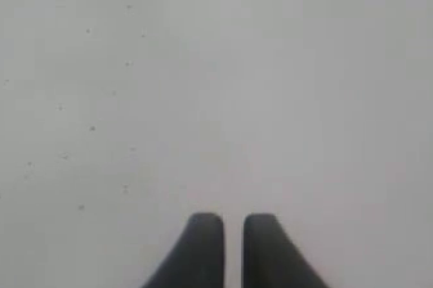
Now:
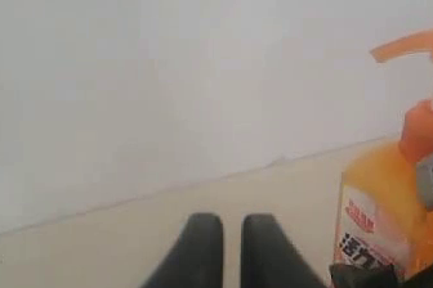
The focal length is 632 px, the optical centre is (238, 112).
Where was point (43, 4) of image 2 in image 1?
[81, 270]
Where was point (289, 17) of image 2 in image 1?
[315, 220]
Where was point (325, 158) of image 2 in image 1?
out of view
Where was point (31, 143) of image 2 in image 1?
out of view
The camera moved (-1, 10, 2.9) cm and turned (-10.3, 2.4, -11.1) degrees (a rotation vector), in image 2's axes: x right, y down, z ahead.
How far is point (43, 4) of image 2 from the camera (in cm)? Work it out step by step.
Match in image 1: (81, 270)
Lens distortion: small
With the camera's turn undone = (81, 270) rotated by (10.3, -2.4, 11.1) degrees = (40, 120)
Parallax in y = 120 - 4 = 116 px
Pixels from centre = 120 - 112 = 8 px
Depth = (focal length * move down - pixels from centre * move ahead) / parallax = (632 * 10 - 8 * 2.9) / 116 = (6320 - 23.2) / 116 = 6296.8 / 116 = 54.3 cm
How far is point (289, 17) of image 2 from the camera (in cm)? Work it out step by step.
Match in image 1: (315, 220)
Lens distortion: small
With the camera's turn undone = (315, 220) rotated by (10.3, -2.4, 11.1) degrees = (276, 116)
Parallax in y = 116 - 17 = 99 px
Pixels from centre = 116 - 112 = 4 px
Depth = (focal length * move down - pixels from centre * move ahead) / parallax = (632 * 10 - 4 * 2.9) / 99 = (6320 - 11.6) / 99 = 6308.4 / 99 = 63.7 cm
